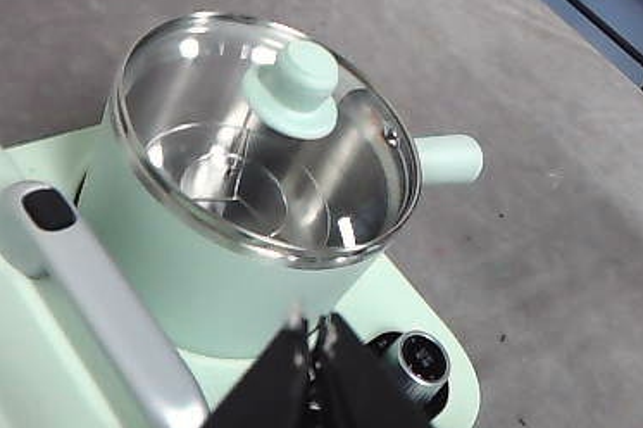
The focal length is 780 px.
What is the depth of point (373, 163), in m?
0.403
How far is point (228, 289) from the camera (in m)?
0.348
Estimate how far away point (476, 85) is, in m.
0.785
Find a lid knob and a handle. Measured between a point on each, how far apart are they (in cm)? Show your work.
Lid knob: pixel (288, 92), depth: about 35.3 cm
Handle: pixel (452, 159), depth: about 47.5 cm
Difference across the image: about 10.1 cm
Depth difference = 47.5 - 35.3 = 12.2 cm
Total distance = sqrt(difference across the image^2 + depth difference^2) = sqrt(10.1^2 + 12.2^2) = 15.8 cm
